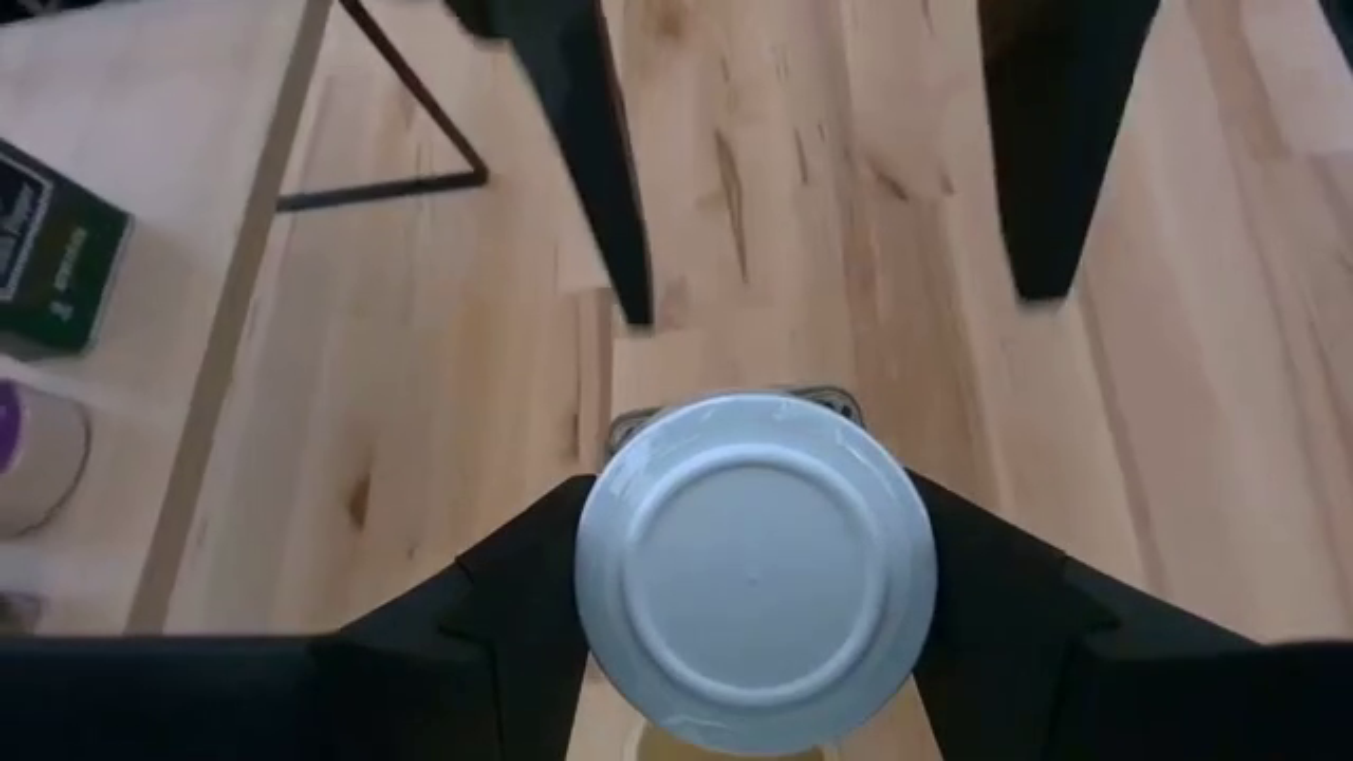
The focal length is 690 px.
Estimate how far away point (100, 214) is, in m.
0.237
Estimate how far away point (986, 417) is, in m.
0.304
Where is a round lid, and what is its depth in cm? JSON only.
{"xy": [757, 546], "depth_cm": 8.2}
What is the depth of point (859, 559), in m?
0.081
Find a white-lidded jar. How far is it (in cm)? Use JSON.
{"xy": [45, 421], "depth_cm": 20.5}
